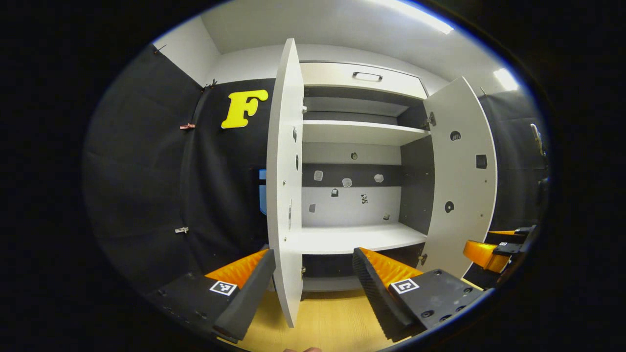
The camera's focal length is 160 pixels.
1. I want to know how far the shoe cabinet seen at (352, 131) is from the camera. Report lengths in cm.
About 51.6 cm.
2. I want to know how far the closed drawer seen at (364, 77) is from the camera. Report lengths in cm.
About 42.4 cm.
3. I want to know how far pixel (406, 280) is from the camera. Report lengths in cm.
About 6.4 cm.
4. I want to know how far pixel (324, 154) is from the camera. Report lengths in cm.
About 68.5 cm.
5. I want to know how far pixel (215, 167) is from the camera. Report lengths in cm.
About 69.1 cm.
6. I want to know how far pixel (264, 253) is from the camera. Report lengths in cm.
About 13.0 cm.
